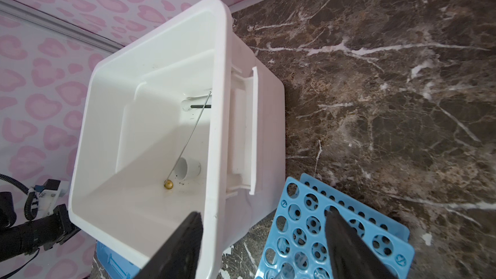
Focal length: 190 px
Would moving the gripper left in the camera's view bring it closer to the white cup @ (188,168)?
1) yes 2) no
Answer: 1
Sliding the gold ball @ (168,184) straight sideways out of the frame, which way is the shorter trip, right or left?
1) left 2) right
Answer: 1
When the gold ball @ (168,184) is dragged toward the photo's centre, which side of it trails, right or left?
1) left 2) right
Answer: 1
